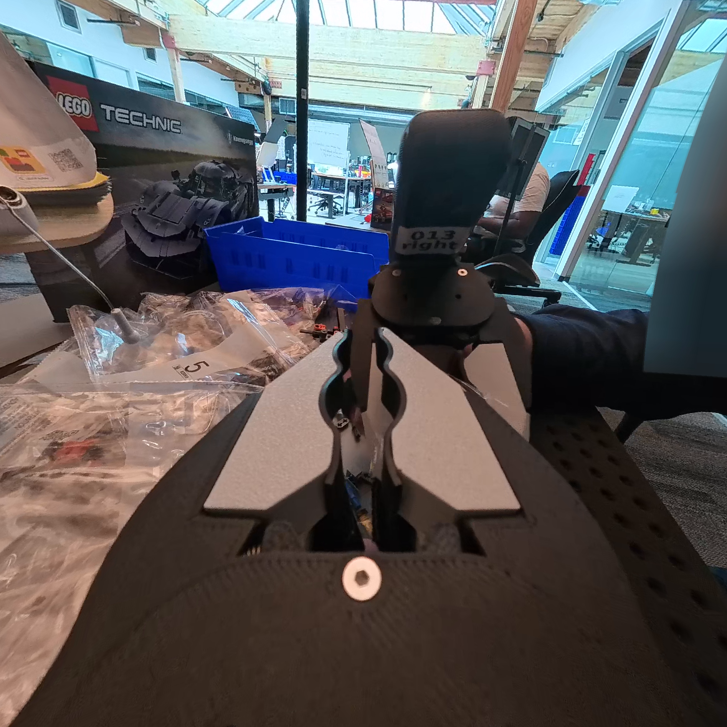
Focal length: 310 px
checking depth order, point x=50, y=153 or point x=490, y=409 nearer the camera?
point x=490, y=409
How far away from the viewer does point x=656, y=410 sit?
about 29.8 cm
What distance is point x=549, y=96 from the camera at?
about 489.3 cm
